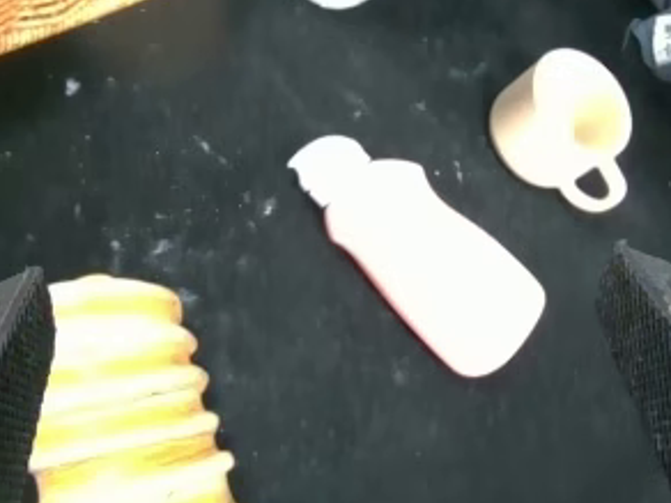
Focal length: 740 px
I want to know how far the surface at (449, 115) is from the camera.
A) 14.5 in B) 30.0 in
A) 14.5 in
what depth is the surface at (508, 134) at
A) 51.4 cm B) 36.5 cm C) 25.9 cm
B) 36.5 cm
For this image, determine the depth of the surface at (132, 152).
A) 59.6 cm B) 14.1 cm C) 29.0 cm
C) 29.0 cm
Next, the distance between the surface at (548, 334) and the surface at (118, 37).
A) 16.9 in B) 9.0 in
B) 9.0 in
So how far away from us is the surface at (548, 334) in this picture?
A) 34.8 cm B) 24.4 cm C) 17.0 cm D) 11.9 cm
A) 34.8 cm
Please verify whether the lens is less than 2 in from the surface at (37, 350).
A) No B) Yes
A) No
